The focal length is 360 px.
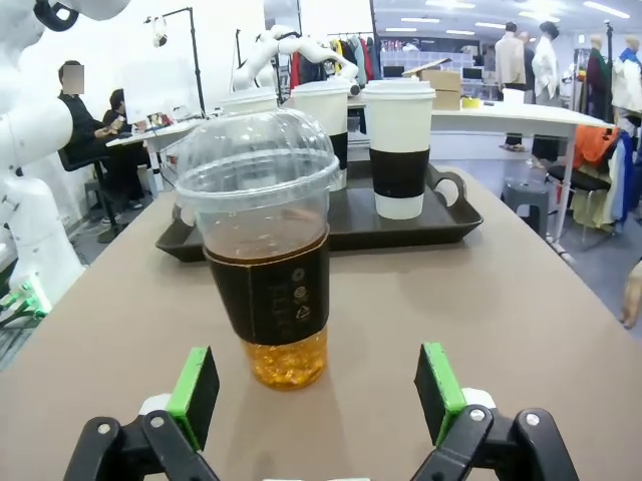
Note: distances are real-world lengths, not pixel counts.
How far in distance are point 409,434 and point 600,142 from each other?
2.57m

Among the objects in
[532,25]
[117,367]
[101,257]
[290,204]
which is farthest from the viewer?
[532,25]

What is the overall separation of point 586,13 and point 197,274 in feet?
19.77

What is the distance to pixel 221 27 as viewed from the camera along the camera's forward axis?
2.10 meters

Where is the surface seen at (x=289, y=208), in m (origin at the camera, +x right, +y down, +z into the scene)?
(-0.015, -0.019, 0.168)

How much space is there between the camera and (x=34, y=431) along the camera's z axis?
0.19 m

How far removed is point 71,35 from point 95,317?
323.2cm

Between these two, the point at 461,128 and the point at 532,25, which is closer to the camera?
the point at 461,128

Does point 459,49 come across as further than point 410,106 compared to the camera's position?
Yes

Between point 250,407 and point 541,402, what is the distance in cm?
19.9

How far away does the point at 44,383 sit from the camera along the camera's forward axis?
24.1 cm

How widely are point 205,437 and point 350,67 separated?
2.27 meters

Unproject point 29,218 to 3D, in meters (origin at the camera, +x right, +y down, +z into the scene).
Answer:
(-0.516, -0.054, 0.492)

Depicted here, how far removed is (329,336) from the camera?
0.945ft

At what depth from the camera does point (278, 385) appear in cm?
23.7

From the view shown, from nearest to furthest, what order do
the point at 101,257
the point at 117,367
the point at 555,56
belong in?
the point at 117,367 → the point at 101,257 → the point at 555,56

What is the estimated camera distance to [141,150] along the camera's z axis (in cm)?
309.7

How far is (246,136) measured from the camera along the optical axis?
6.52 inches

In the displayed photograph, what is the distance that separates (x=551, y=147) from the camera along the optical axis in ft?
10.90

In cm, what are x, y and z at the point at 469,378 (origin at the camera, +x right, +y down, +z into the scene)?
(10.4, 9.1, 23.1)

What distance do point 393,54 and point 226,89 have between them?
311.6 cm

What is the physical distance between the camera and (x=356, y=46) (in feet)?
11.63

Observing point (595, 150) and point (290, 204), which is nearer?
point (290, 204)
